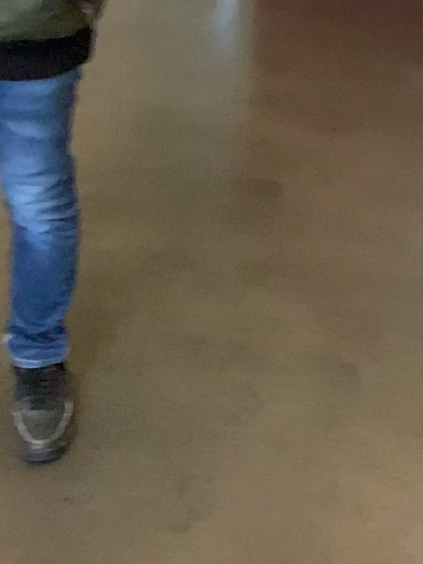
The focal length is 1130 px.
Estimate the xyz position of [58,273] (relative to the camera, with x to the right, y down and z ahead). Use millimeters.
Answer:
(-273, -17, 2023)

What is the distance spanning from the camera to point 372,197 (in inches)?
113

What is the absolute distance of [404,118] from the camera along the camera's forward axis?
3.26m

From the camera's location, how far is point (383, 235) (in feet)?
8.97

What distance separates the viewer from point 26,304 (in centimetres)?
206

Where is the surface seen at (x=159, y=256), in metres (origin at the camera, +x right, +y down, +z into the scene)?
(-0.12, -0.06, 2.62)

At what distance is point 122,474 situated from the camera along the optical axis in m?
2.04

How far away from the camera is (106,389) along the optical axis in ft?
7.33

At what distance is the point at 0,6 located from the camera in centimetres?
151

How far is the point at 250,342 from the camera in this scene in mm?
2373

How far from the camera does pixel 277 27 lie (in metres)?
3.81
